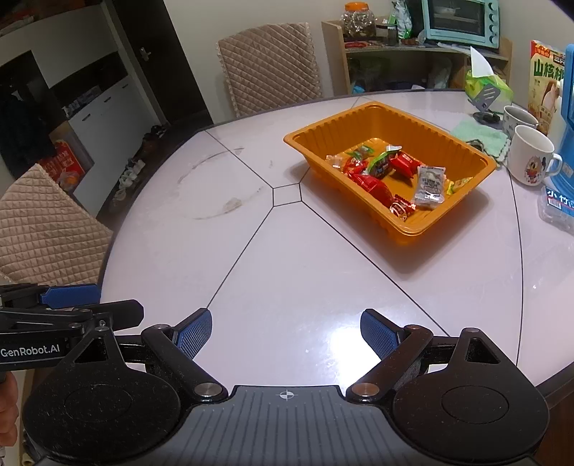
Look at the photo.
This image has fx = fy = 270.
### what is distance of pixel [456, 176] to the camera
Around 35.4 cm.

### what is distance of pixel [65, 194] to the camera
Around 75.2 cm.

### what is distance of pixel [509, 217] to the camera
Around 30.2 cm.

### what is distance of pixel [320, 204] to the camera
Around 40.2 cm.

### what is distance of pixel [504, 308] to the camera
Around 23.5 cm.

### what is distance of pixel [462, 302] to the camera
Around 25.9 cm.

